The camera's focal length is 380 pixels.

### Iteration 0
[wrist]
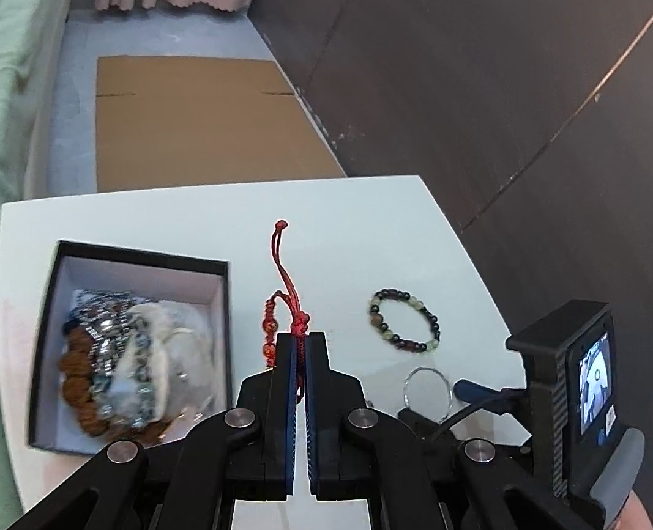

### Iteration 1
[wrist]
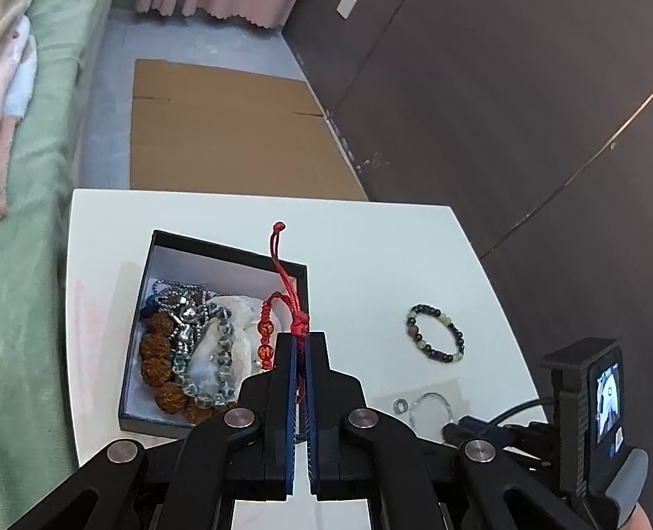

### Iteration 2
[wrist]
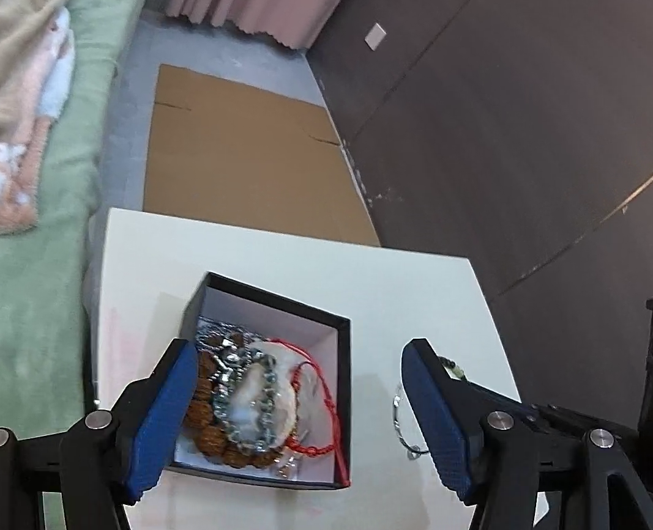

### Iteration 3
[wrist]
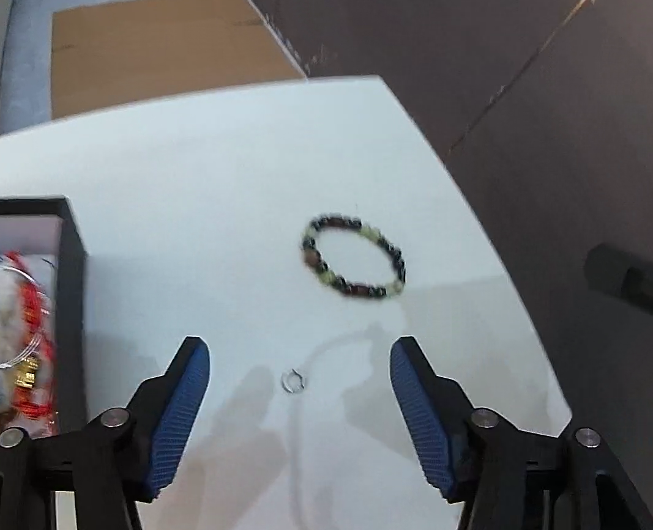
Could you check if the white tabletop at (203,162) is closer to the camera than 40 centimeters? Yep.
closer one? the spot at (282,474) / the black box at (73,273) That's the black box at (73,273).
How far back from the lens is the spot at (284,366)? The depth is 20.1 centimeters.
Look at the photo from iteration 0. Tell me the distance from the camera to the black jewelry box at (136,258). Maybe 19.8 centimeters.
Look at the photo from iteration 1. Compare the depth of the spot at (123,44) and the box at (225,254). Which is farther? Probably the spot at (123,44).
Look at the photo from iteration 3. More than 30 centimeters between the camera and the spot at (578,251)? Yep.
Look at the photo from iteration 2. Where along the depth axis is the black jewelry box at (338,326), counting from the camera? Roughly 25.9 centimeters from the viewpoint.
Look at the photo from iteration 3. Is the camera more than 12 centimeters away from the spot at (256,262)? Yep.
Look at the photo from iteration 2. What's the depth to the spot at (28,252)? The depth is 20.8 centimeters.
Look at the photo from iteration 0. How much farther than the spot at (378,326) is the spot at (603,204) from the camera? That's about 21.4 centimeters.
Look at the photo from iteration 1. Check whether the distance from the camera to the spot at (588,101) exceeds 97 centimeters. Nope.
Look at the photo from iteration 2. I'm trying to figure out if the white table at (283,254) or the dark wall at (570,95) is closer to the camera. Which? Closer: the white table
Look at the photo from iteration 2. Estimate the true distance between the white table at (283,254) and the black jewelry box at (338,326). Roughly 10.5 centimeters in a straight line.
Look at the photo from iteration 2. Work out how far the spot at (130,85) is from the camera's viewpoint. About 94.9 centimeters from the camera.
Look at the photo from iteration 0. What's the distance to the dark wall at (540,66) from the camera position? Estimated at 55.9 centimeters.
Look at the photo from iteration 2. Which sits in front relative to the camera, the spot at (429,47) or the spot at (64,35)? It looks like the spot at (64,35) is nearer.
